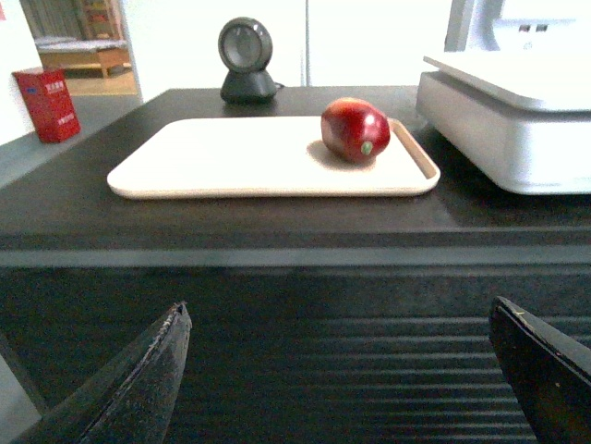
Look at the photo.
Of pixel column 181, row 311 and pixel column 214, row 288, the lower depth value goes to pixel column 181, row 311.
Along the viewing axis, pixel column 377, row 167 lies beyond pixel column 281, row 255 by nine centimetres.
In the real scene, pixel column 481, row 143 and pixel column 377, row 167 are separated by ten centimetres, point to point.
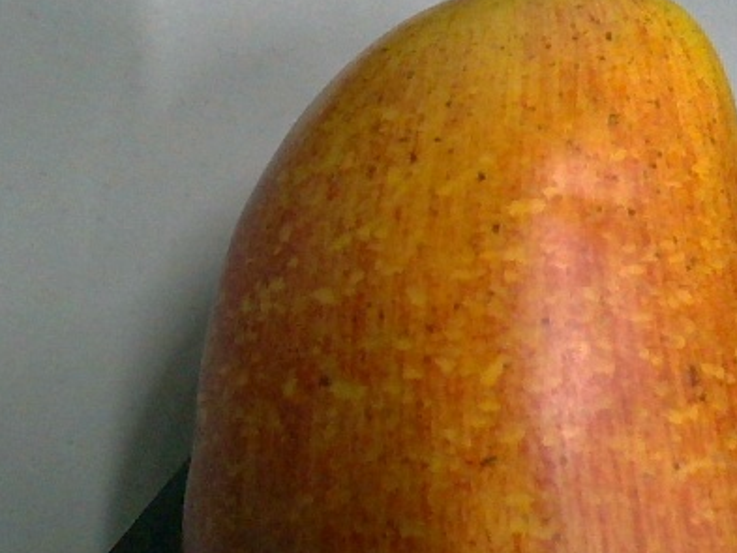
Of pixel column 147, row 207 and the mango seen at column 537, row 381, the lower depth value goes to the mango seen at column 537, row 381.
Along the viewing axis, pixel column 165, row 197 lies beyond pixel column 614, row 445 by seven centimetres.
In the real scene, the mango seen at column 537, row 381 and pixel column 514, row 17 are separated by three centimetres, point to point.
